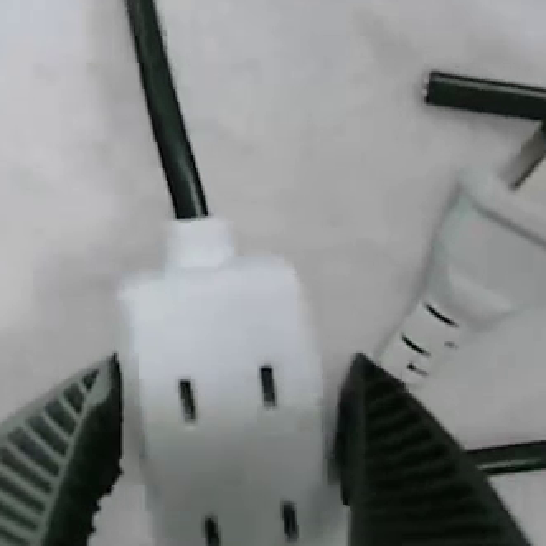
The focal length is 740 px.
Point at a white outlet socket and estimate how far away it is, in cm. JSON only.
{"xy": [216, 338], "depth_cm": 11.3}
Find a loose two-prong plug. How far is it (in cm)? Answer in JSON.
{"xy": [495, 249], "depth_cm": 13.3}
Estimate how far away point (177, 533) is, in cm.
11.5
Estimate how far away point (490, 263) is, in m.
0.134
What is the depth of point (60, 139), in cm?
13.1
